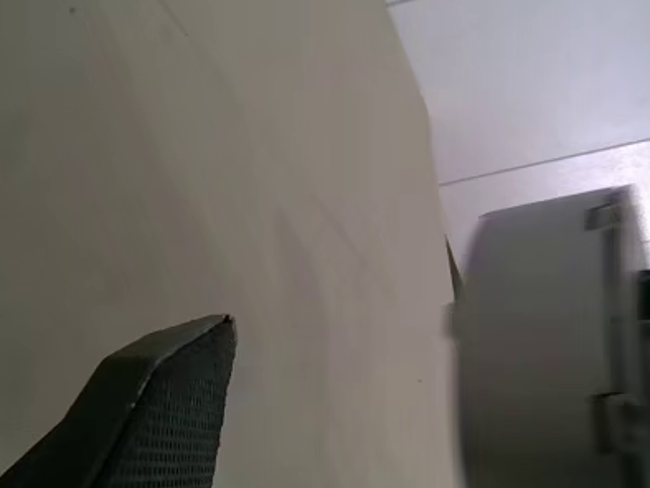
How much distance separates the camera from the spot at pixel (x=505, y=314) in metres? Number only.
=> 0.098
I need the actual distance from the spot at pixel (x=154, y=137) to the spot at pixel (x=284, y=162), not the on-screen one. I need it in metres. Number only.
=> 0.112
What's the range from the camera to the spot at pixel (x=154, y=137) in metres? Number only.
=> 0.212
